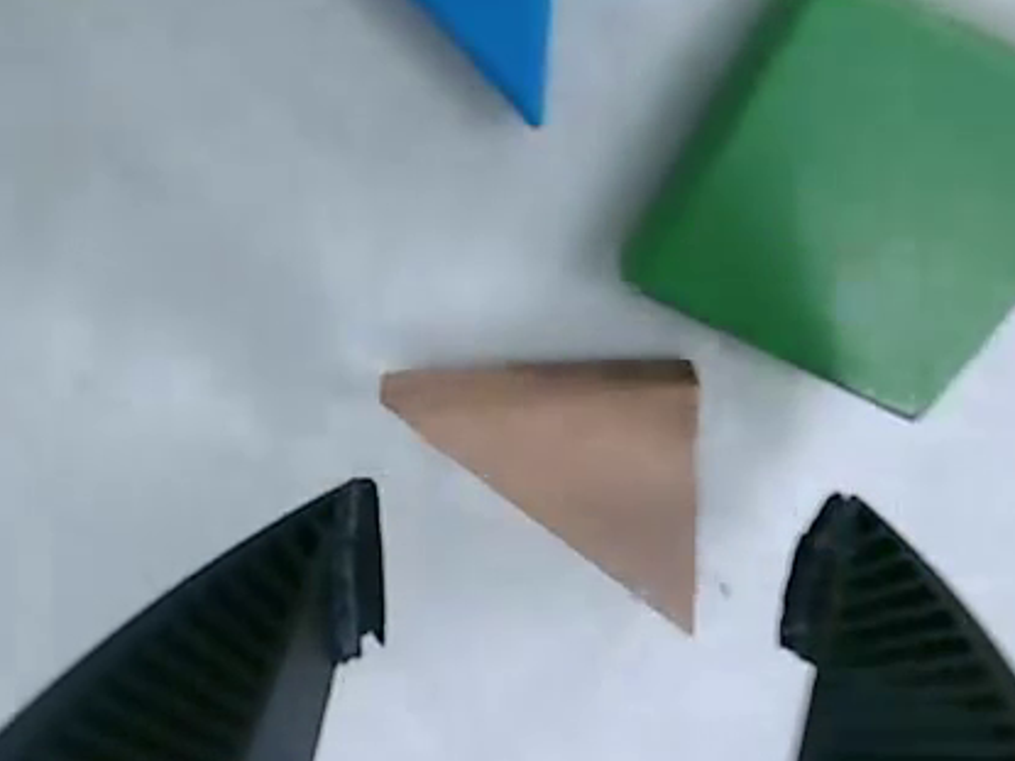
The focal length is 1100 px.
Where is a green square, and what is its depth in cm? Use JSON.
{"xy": [881, 174], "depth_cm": 10.9}
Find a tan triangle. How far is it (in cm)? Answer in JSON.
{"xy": [583, 444], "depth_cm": 12.9}
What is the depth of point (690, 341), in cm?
12.7
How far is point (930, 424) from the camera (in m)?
0.129
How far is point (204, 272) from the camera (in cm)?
12.4
